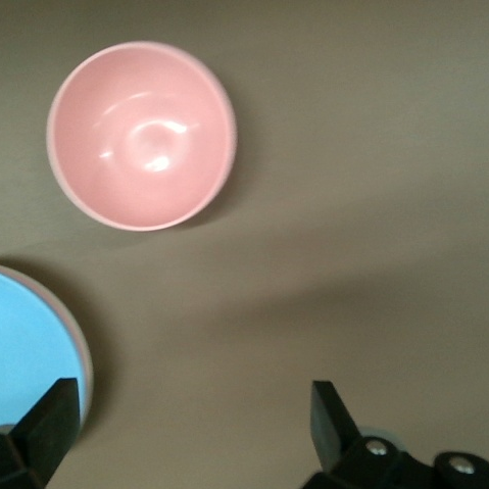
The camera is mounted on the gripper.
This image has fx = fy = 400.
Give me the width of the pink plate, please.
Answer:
~0.139 meters
